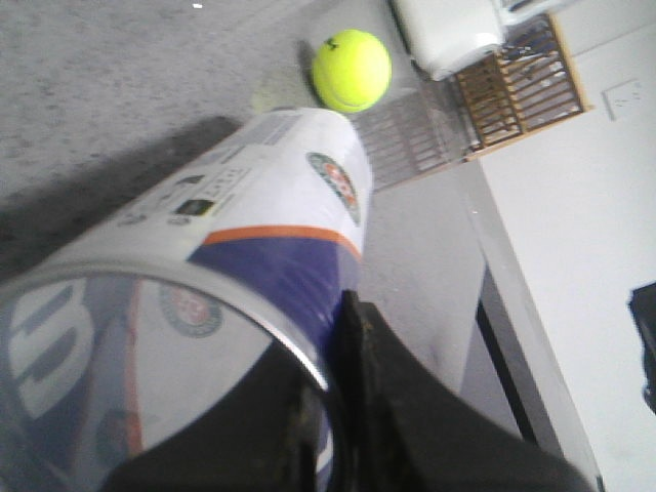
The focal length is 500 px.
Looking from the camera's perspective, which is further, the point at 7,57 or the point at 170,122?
the point at 170,122

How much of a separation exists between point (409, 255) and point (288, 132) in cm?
37.4

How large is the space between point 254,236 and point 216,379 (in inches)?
2.13

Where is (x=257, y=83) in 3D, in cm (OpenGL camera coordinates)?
(-4.9, 9.5, -34.4)

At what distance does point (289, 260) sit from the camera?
0.11 meters

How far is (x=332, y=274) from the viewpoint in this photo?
0.408ft

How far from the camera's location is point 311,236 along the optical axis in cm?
12.7

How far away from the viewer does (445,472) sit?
56mm

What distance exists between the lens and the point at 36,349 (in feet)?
0.39

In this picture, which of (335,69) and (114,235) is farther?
(335,69)

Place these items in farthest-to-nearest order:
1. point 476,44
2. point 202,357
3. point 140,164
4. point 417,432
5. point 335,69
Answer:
point 476,44
point 335,69
point 140,164
point 202,357
point 417,432

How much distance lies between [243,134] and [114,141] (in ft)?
0.20

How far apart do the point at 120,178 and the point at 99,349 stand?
0.293 feet

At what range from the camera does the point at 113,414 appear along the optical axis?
0.13m

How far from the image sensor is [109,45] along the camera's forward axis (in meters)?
0.22

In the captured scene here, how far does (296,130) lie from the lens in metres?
0.19

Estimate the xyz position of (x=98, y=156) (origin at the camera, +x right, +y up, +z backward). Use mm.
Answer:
(-89, 26, -197)

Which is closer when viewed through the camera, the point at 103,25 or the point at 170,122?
the point at 103,25

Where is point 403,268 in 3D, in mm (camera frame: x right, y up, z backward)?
(74, -45, -503)

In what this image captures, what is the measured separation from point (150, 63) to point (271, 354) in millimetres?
197

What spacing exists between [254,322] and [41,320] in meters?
0.06

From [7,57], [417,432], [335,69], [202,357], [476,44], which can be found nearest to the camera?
[417,432]

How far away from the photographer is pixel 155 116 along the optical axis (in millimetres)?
236
